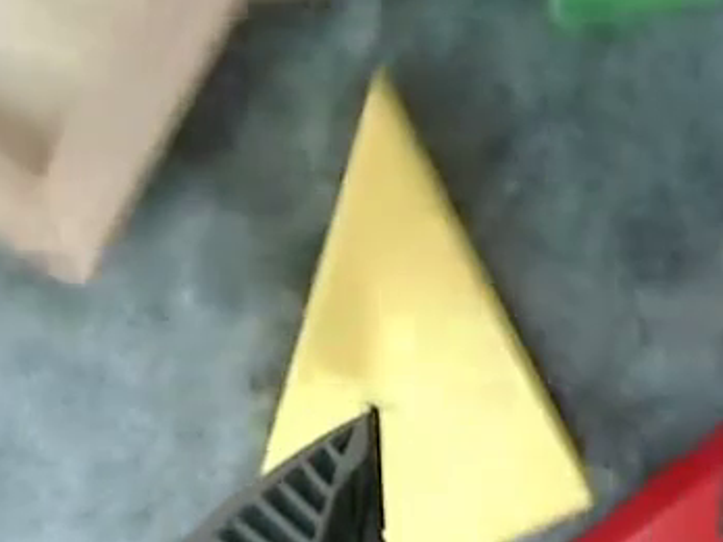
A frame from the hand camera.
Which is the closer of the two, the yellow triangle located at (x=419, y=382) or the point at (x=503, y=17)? Of the two, the yellow triangle located at (x=419, y=382) and the point at (x=503, y=17), the one nearest the camera is the point at (x=503, y=17).
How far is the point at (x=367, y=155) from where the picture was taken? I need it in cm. The distance between the camera and the point at (x=367, y=155) comes out to 11.4cm.
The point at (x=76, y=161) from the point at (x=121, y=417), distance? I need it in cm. A straight line from the point at (x=76, y=161) to the point at (x=121, y=417) would be 4.0cm long.
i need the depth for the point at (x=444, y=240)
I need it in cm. Looking through the camera, the point at (x=444, y=240) is about 11.8cm away.
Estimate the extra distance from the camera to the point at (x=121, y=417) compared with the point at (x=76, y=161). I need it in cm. Seen from the camera, the point at (x=121, y=417) lies further off than the point at (x=76, y=161) by about 2.3cm.
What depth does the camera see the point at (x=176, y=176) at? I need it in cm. The picture puts the point at (x=176, y=176) at a depth of 11.8cm.
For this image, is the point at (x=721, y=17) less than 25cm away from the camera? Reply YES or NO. YES.
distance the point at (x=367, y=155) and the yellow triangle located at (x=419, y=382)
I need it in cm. Between the point at (x=367, y=155) and the yellow triangle located at (x=419, y=382), the distance is 3.3cm.
